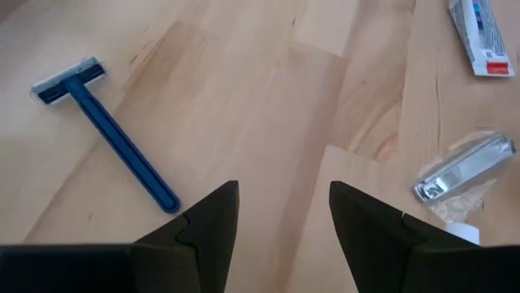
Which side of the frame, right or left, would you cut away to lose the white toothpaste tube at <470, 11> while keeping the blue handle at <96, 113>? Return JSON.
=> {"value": "right"}
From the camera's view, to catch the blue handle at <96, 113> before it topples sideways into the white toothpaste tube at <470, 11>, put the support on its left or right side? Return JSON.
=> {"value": "right"}
